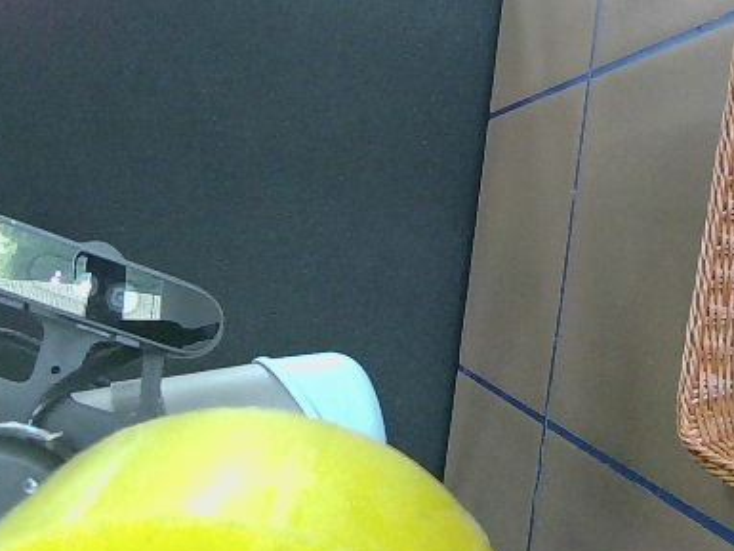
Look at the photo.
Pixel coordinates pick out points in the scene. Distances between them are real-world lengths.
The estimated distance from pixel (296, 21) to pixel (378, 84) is 6 in.
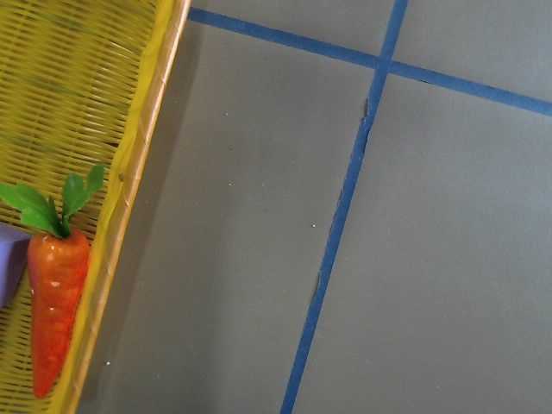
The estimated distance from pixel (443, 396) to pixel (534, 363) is 3 in.
